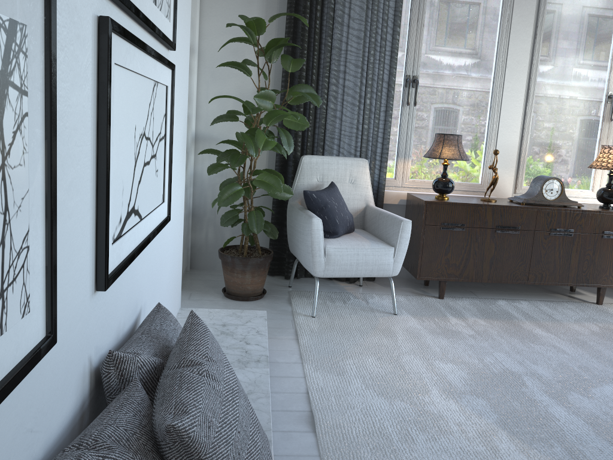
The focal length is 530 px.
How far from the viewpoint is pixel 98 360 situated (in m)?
1.10

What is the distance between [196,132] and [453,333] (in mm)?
1979

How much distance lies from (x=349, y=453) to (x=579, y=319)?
6.67 feet

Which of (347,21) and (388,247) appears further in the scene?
(347,21)

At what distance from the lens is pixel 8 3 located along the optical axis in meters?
0.60

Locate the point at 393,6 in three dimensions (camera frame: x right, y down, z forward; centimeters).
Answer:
(54, -126, 331)

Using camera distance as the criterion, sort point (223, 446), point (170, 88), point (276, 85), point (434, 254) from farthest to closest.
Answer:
point (276, 85)
point (434, 254)
point (170, 88)
point (223, 446)

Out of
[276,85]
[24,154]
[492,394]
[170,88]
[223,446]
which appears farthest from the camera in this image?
[276,85]

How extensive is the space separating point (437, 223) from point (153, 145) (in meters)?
2.08

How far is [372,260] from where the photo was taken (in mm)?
2822

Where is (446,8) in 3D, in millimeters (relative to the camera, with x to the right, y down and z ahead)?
(912, -1305, 3462)

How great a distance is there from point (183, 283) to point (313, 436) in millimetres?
1729

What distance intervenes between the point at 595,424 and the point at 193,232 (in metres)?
2.49

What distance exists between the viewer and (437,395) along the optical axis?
2.03m

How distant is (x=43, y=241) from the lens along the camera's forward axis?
735 millimetres

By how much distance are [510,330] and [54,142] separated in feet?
8.57

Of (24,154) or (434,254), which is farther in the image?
(434,254)

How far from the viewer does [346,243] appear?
2832 millimetres

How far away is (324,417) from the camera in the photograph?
1802 millimetres

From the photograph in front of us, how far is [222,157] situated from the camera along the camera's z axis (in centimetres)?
292

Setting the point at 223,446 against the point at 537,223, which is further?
the point at 537,223

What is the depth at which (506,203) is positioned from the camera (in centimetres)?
327

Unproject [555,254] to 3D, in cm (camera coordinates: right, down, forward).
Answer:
(152, 28, 324)
